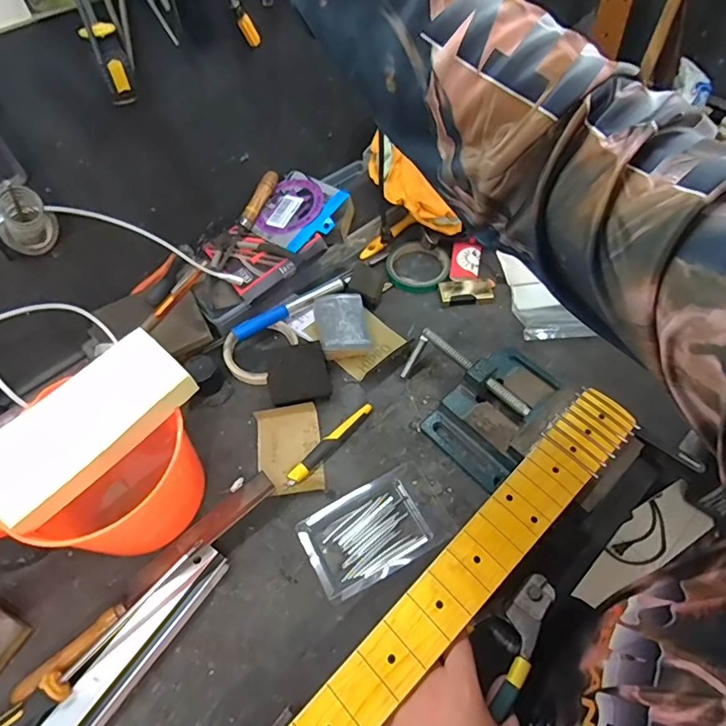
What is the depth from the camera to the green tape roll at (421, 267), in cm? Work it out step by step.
Edge pixels: (385, 267), (450, 267)
Real span across the view ≈ 9.1 cm
Span in the image = 450 − 385 = 65 px
Focal length ≈ 480 px
Depth = focal length × real span ÷ span in the image = 480 × 9.1 ÷ 65 = 67.2 cm
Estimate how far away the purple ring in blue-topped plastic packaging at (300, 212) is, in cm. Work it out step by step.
Edge pixels: (316, 179), (283, 248)
Real span across the view ≈ 10.1 cm
Span in the image = √((316 − 283)² + (248 − 179)²) = 76 px
Depth = focal length × real span ÷ span in the image = 480 × 10.1 ÷ 76 = 63.8 cm
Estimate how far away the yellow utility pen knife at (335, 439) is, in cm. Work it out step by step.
Edge pixels: (287, 485), (370, 404)
Real span across the view ≈ 12.8 cm
Span in the image = √((370 − 287)² + (485 − 404)²) = 116 px
Depth = focal length × real span ÷ span in the image = 480 × 12.8 ÷ 116 = 53.0 cm
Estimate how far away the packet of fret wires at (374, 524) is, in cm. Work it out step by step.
Edge pixels: (312, 567), (434, 496)
Real span across the view ≈ 14.1 cm
Span in the image = √((434 − 312)² + (567 − 496)²) = 141 px
Depth = focal length × real span ÷ span in the image = 480 × 14.1 ÷ 141 = 48.0 cm
